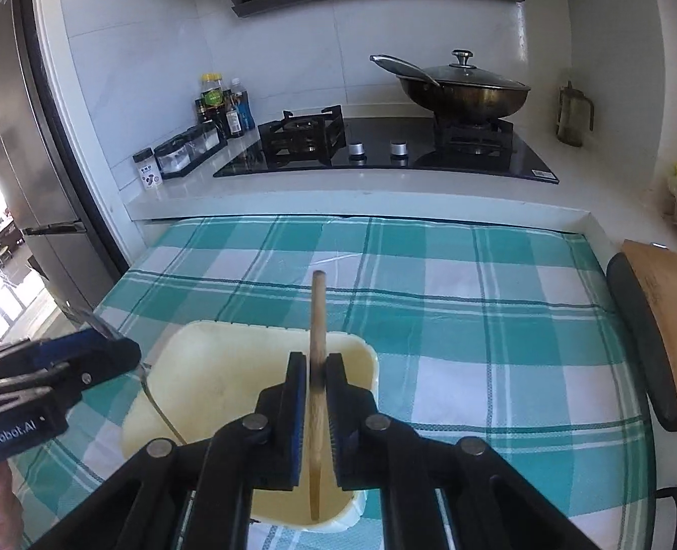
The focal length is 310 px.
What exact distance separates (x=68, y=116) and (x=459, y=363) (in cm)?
86.2

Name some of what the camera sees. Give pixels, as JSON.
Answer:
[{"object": "chopstick", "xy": [317, 314]}]

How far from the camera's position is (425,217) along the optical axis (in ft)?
1.65

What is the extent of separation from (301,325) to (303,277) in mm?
87

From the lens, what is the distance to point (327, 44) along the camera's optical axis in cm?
79.1

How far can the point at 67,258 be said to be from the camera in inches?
32.80

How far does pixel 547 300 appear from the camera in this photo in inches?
13.65

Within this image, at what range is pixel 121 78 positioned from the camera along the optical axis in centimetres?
53.9

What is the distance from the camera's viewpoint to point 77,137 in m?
0.46

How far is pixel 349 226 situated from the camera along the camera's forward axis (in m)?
0.51

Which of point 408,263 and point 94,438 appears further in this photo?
point 408,263

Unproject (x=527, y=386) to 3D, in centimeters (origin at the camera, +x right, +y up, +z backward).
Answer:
(20.3, -11.5, -26.9)

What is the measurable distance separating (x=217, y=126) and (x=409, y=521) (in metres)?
1.08

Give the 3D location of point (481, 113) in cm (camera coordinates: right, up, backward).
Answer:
(30.3, 33.2, -53.0)

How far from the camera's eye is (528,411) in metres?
0.25

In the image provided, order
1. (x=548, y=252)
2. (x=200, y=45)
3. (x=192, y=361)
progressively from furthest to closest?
1. (x=200, y=45)
2. (x=548, y=252)
3. (x=192, y=361)

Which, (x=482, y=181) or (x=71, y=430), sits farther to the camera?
(x=482, y=181)

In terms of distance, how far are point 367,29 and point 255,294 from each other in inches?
34.40
